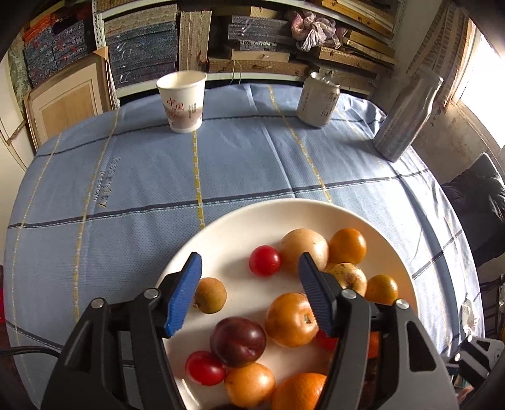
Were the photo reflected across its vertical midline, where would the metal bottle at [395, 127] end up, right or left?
left
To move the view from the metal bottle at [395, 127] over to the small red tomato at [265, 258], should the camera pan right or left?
left
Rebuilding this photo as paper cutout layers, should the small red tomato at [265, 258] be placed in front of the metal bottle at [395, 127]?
yes
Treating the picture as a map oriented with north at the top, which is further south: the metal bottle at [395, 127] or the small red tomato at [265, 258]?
the small red tomato
